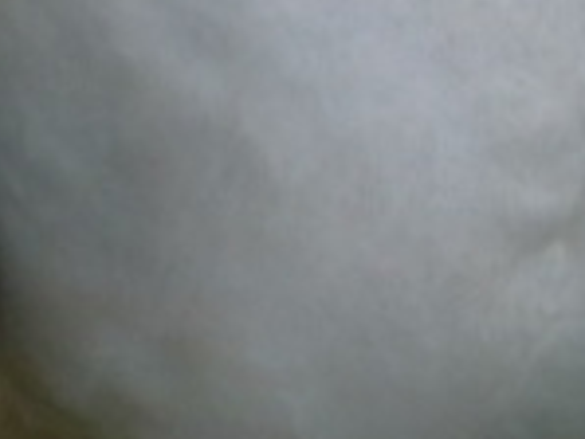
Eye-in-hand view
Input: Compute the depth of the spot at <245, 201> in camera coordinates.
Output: Approx. 72 millimetres.
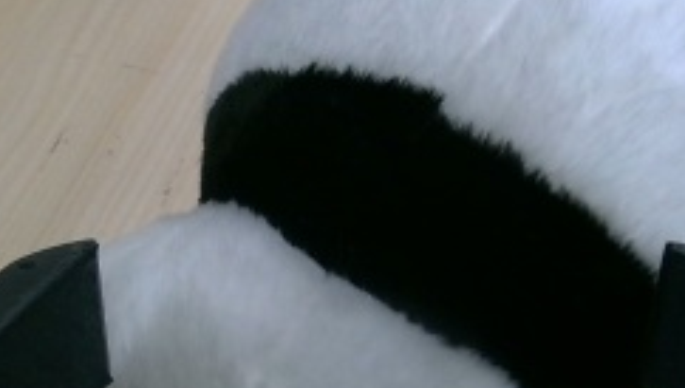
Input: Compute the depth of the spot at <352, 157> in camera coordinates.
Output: Approx. 110 millimetres.
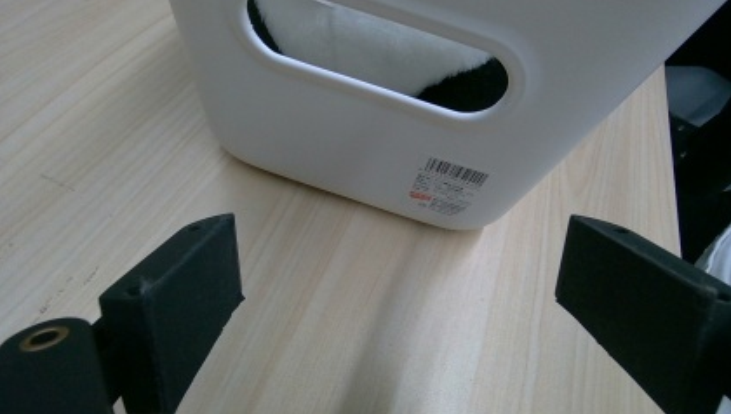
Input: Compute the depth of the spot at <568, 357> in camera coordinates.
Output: Approx. 180 millimetres.
